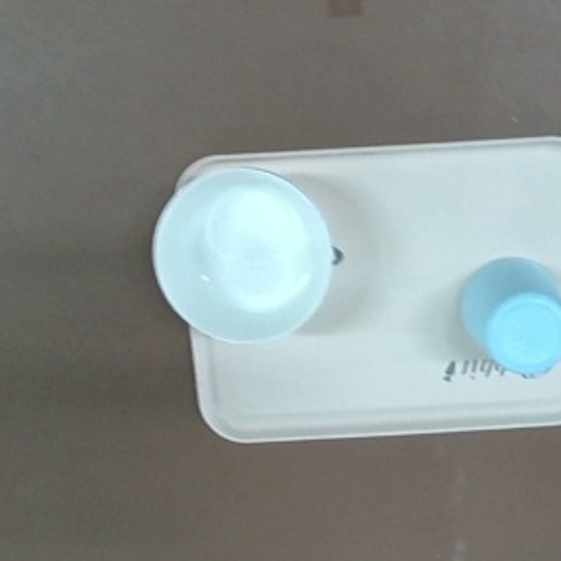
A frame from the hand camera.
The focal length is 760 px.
Question: Give an estimate of the distance between the matte light blue tumbler @ column 514, row 312 and the white bowl @ column 244, row 248.
[A] 19.8 cm
[B] 4.5 cm
[C] 9.5 cm
Answer: A

Question: How wide is the white bowl @ column 244, row 248, for grasping purposes?
[A] 21.9 cm
[B] 12.0 cm
[C] 6.6 cm
[D] 3.6 cm
Answer: B

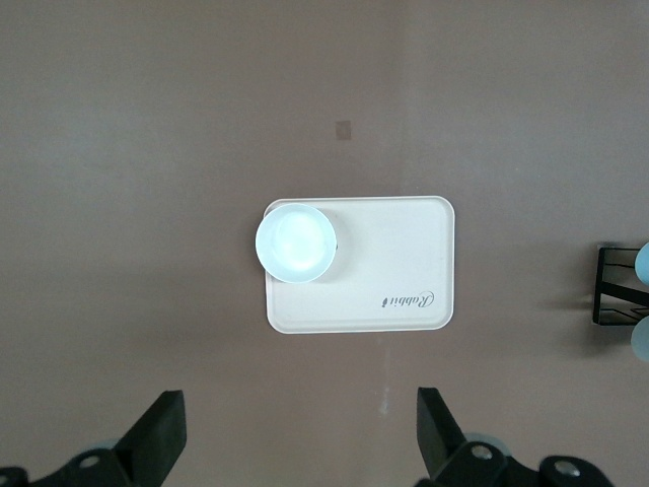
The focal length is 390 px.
Question: How wide is the bowl @ column 296, row 235, for grasping purposes?
[A] 24.1 cm
[B] 12.0 cm
[C] 98.5 cm
[D] 48.8 cm
Answer: B

